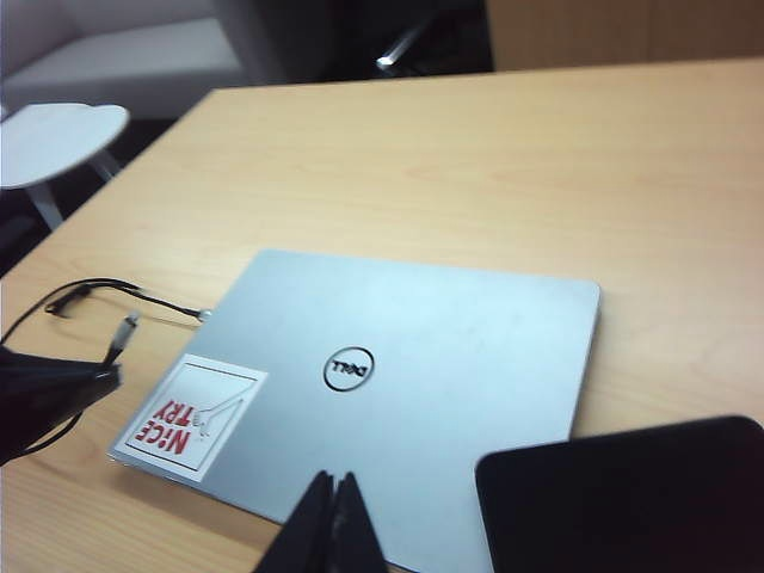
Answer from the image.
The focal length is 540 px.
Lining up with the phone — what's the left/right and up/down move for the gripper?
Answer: right: 15.4cm and down: 16.6cm
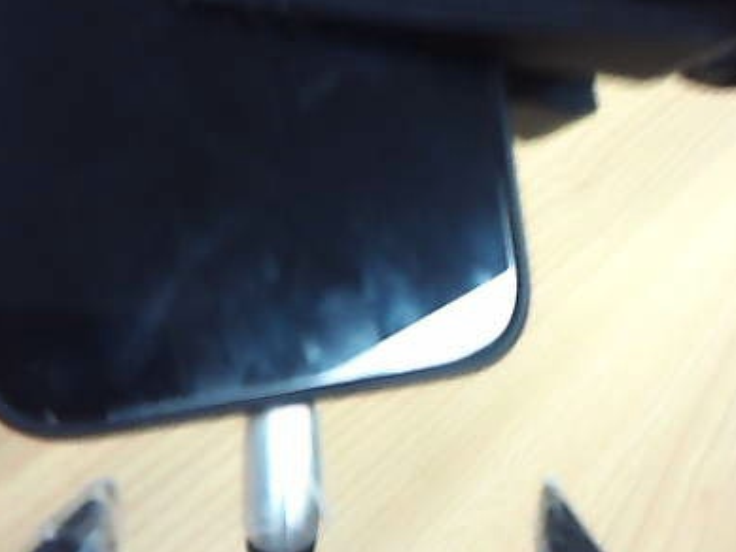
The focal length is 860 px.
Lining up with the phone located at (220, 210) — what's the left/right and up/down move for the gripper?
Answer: left: 1.6cm and up: 1.9cm
